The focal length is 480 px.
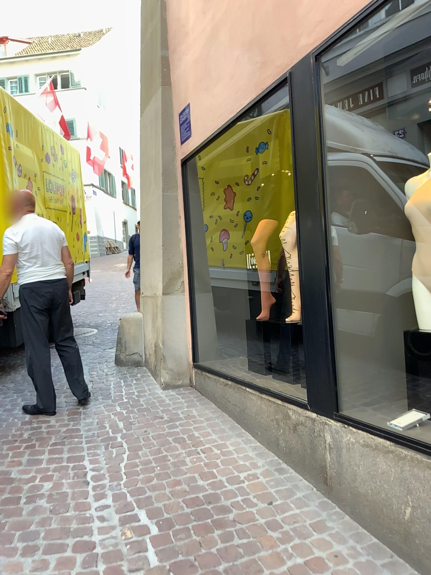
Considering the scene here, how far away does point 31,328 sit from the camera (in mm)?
3600

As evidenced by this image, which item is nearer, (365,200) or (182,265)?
(365,200)

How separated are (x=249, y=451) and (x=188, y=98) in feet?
9.13

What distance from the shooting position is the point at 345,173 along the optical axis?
2.44m

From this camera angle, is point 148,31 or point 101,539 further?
point 148,31

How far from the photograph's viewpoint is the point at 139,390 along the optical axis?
13.4 ft

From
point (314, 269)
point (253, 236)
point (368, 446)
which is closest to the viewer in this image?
point (368, 446)

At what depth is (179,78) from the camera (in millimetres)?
4074

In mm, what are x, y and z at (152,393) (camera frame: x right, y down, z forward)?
(-537, 903, 4031)

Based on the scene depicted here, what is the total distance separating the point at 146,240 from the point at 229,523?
2.83 metres

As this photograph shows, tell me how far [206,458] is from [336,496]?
828 mm

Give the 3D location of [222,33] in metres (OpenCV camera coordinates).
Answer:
(0.04, -1.72, 3.27)

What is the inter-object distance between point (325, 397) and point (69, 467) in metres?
1.54

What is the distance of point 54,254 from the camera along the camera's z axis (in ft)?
11.9

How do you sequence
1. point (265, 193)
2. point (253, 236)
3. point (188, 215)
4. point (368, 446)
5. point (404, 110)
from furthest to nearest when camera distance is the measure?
point (188, 215)
point (265, 193)
point (253, 236)
point (404, 110)
point (368, 446)

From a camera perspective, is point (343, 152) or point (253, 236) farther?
point (253, 236)

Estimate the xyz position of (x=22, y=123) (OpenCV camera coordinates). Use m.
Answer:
(-1.98, -1.66, 4.89)

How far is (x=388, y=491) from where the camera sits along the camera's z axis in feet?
6.64

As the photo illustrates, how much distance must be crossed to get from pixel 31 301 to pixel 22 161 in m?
1.93

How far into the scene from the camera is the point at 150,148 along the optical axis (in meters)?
4.32

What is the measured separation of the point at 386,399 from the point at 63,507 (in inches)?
67.9

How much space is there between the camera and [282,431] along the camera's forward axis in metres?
2.79

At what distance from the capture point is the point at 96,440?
3146mm
